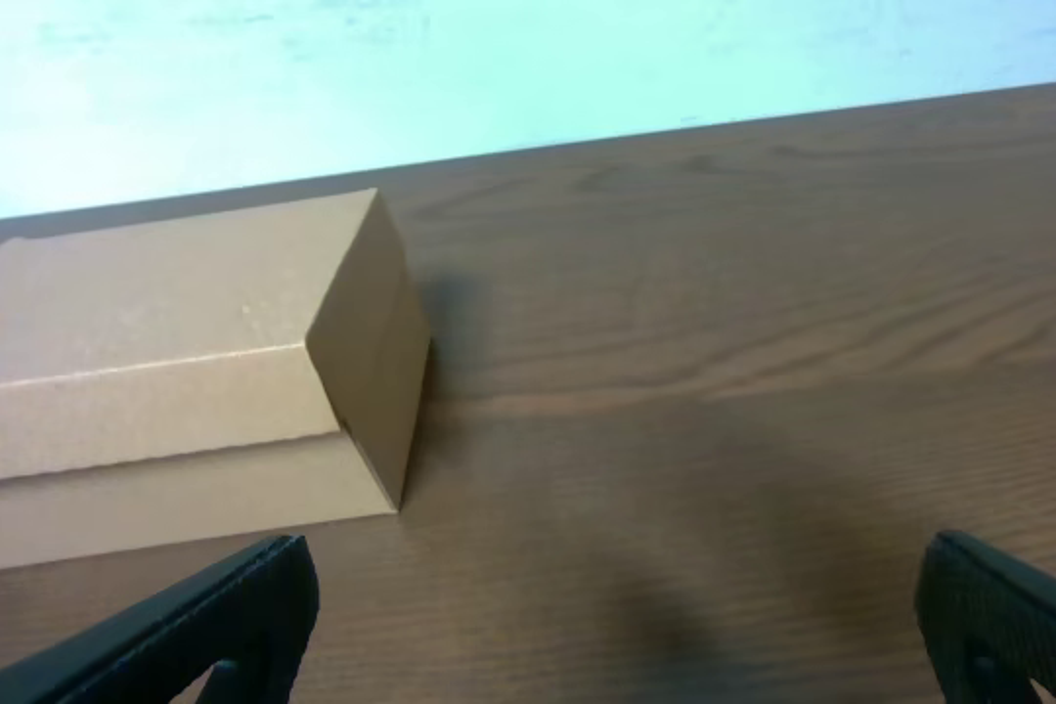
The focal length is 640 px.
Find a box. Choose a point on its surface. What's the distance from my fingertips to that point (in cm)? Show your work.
Where the fingertips would meet: pixel (610, 582), depth ≈ 9.5 cm
Box: pixel (212, 339), depth ≈ 23.2 cm
Forward = object depth - fingertip depth = 23.2 - 9.5 = 13.7 cm
Right of the fingertips ≈ -14.7 cm
Down from the fingertips ≈ -3.9 cm
Distance = sqrt(forward^2 + right^2 + down^2) = sqrt(13.7^2 + (-14.7)^2 + (-3.9)^2) = 20.5 cm
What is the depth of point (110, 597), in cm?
27.7
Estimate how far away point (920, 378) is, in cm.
32.6
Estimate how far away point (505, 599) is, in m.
0.258
